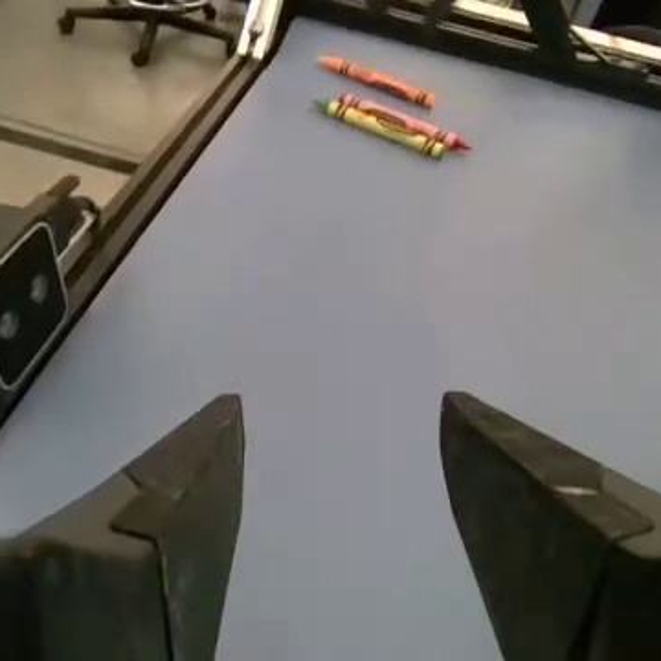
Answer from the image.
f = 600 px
With respect to the orange crayon at [344, 67], the fingertips show up on the left side of the frame.
Best lateral move for the gripper to line up with the red crayon at [421, 127]: right.
